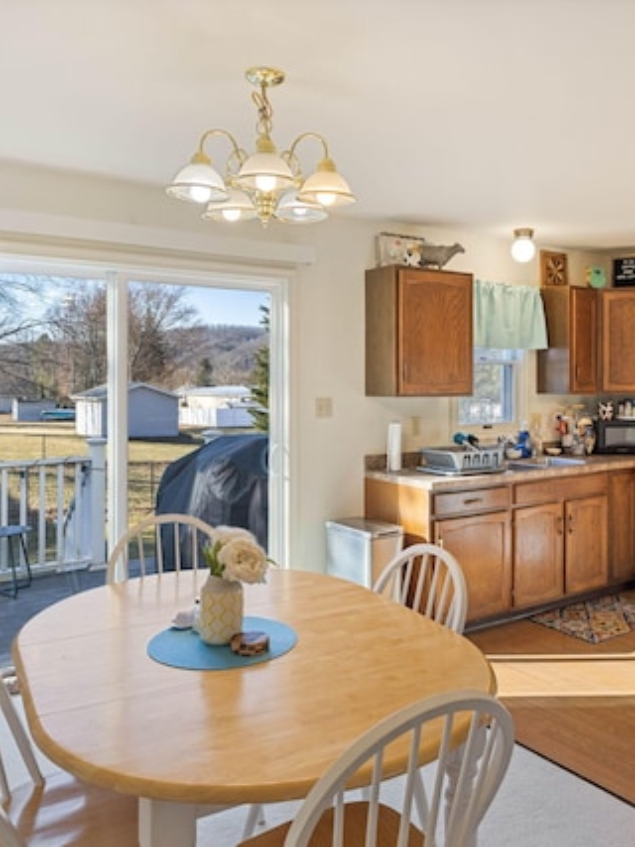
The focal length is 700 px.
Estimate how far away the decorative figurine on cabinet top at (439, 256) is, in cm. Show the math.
Opposite edges: (407, 253), (464, 252)
Real size ≈ 34.4 cm
Size in the image = √((464 − 407)² + (253 − 252)²) = 57 px
Depth = focal length × real size ÷ size in the image = 700 × 34.4 ÷ 57 = 422.5 cm
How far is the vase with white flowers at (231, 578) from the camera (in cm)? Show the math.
Opposite edges: (242, 529), (223, 646)
Real size ≈ 30.1 cm
Size in the image = √((242 − 223)² + (646 − 529)²) = 119 px
Depth = focal length × real size ÷ size in the image = 700 × 30.1 ÷ 119 = 177.1 cm
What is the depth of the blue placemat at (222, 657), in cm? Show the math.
Opposite edges: (147, 656), (297, 634)
Real size ≈ 38.1 cm
Size in the image = √((297 − 147)² + (656 − 634)²) = 152 px
Depth = focal length × real size ÷ size in the image = 700 × 38.1 ÷ 152 = 175.5 cm
